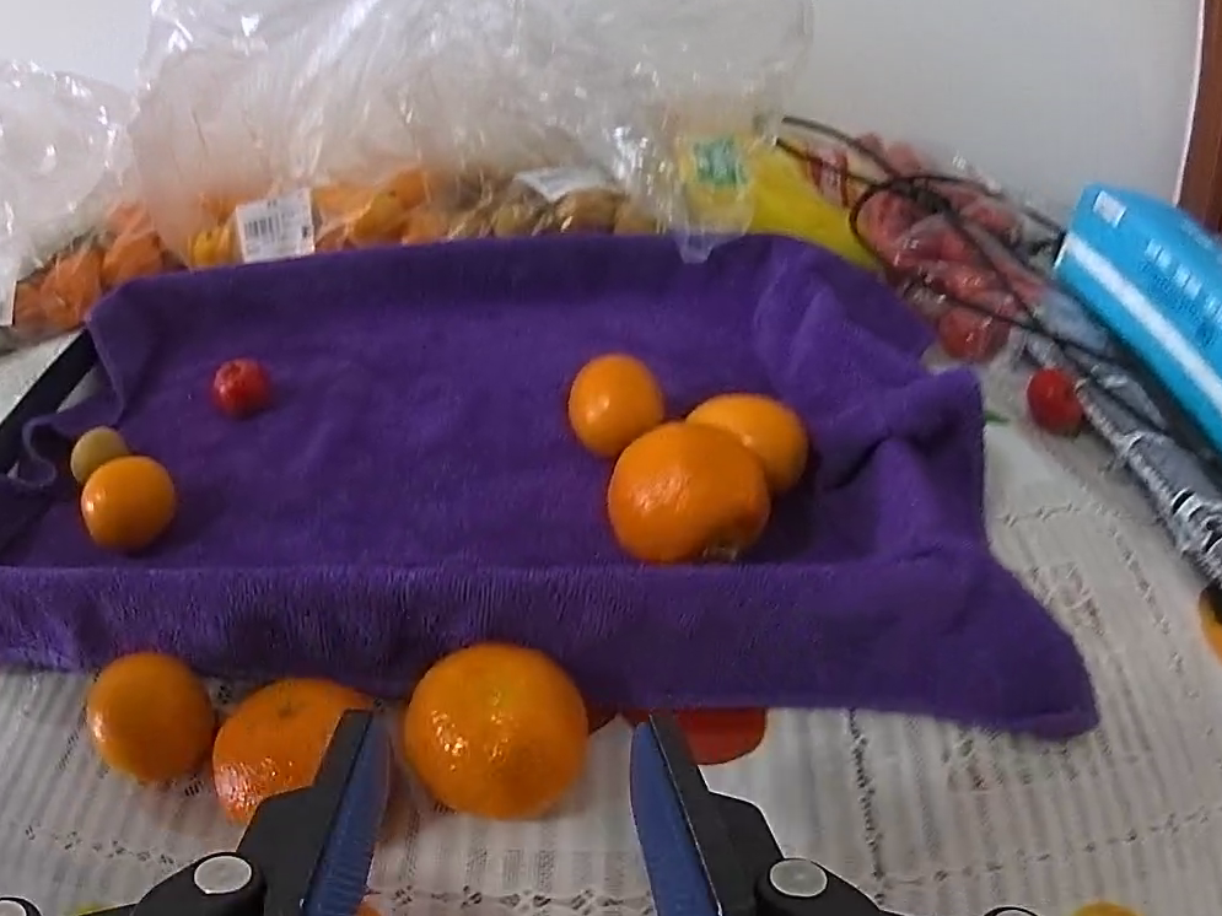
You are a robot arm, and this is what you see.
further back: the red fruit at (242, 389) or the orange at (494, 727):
the red fruit
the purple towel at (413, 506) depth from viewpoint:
9.6 in
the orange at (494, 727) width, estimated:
1.6 in
